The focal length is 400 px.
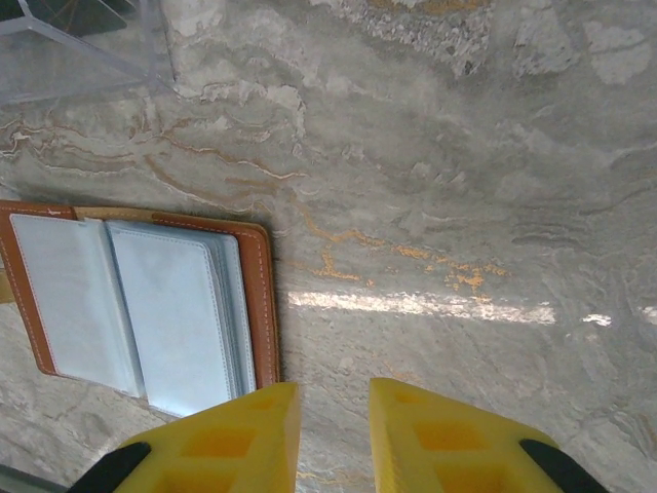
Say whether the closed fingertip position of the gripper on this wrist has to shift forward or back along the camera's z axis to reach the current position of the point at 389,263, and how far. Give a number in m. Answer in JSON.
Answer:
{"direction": "forward", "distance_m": 0.046}

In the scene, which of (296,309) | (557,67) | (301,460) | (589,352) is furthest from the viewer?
(301,460)

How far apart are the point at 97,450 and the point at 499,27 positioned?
1.084 feet

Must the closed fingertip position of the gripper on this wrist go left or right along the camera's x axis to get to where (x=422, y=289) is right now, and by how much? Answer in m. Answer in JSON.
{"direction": "right", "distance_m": 0.031}

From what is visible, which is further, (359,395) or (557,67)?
(359,395)

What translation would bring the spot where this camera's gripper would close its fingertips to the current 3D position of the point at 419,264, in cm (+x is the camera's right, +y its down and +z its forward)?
(2.9, -3.0, 4.2)

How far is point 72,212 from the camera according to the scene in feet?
0.596

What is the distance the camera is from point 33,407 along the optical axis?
0.287 metres

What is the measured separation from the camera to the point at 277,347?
0.173 meters

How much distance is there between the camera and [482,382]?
142 mm

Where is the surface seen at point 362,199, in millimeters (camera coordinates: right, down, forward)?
(11, -16, 135)

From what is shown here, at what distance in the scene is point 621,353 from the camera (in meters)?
0.121

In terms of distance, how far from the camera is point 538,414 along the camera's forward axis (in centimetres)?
13.8

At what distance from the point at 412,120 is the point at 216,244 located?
0.273ft

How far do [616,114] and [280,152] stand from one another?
0.322 ft

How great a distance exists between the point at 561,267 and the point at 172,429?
111 mm

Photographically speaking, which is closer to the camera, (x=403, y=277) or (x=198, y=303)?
(x=403, y=277)

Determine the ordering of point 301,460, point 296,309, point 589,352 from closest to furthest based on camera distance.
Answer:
point 589,352
point 296,309
point 301,460

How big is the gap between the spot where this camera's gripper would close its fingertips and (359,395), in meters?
0.078

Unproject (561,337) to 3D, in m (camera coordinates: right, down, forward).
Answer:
(0.073, 0.029, 0.126)

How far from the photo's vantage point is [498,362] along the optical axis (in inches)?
5.39

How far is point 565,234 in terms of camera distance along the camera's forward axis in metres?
0.115

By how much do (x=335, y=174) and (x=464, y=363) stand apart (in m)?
0.081

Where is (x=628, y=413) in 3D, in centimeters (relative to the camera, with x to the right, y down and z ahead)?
(9.5, 5.3, 12.6)

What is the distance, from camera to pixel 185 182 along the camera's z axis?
16.1 cm

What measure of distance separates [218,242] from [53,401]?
0.217m

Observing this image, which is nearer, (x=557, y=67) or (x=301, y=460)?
(x=557, y=67)
